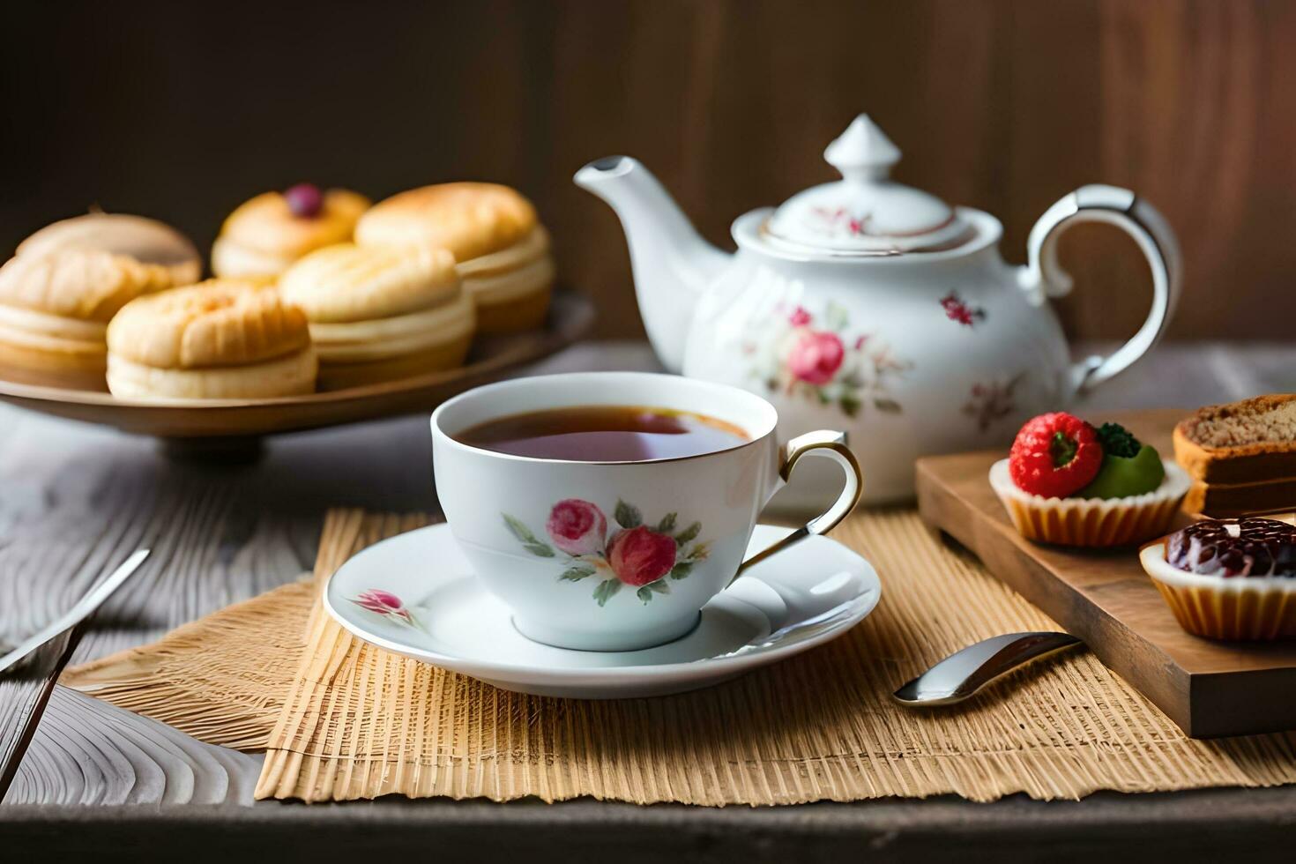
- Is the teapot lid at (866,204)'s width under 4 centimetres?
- Nope
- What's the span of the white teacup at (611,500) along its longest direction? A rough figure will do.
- My estimate is 12 centimetres.
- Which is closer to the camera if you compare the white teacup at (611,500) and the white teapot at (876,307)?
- Looks like the white teacup.
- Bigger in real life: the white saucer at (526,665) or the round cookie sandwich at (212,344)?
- The white saucer, in real size.
